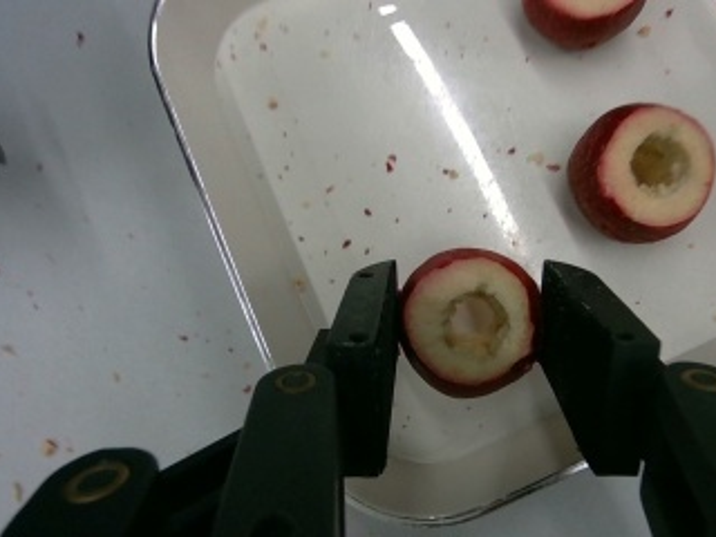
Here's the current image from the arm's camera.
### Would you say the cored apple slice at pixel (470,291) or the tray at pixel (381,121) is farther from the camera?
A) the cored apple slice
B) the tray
B

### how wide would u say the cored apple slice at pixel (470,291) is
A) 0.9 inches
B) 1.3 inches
A

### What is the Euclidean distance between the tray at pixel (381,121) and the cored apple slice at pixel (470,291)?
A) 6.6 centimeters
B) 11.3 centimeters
A

